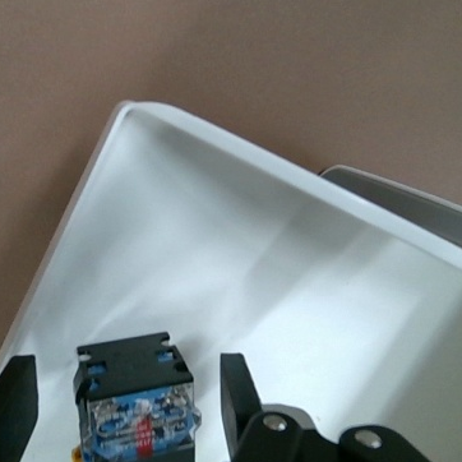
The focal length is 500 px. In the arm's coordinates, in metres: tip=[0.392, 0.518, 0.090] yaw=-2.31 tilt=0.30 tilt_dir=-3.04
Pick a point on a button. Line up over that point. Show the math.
Button: pixel (132, 400)
Where the gripper would land: (127, 375)
Gap right in the image ≈ -0.001 m
Gap up in the image ≈ 0.001 m
Image right, in the arm's axes = (cos(yaw), sin(yaw)) = (cos(-2.31), sin(-2.31)) = (-0.674, -0.739)
Image up, in the arm's axes = (-sin(yaw), cos(yaw)) = (0.739, -0.674)
Move = gap right · image right + gap up · image up = -0.001 · (-0.674, -0.739) + 0.001 · (0.739, -0.674) = (0.001, 0.000) m
Goal = tip + move = (0.392, 0.518) + (0.001, 0.000) = (0.393, 0.518) m
Distance to move = √(0.001² + 0.000²) = 0.001 m
Lined up to begin with (within 0.02 m)? 0.001 < 0.02, so yes
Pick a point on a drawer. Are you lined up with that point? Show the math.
Drawer: pixel (82, 208)
Where the gripper would land: (127, 375)
Gap right in the image ≈ -0.010 m
Gap up in the image ≈ 0.054 m
Image right, in the arm's axes = (cos(yaw), sin(yaw)) = (cos(-2.31), sin(-2.31)) = (-0.674, -0.739)
Image up, in the arm's axes = (-sin(yaw), cos(yaw)) = (0.739, -0.674)
Move = gap right · image right + gap up · image up = -0.010 · (-0.674, -0.739) + 0.054 · (0.739, -0.674) = (0.047, -0.029) m
Goal = tip + move = (0.392, 0.518) + (0.047, -0.029) = (0.439, 0.489) m
Distance to move = √(0.047² + (-0.029)²) = 0.055 m
Lined up (within 0.02 m)? 0.055 ≥ 0.02, so no
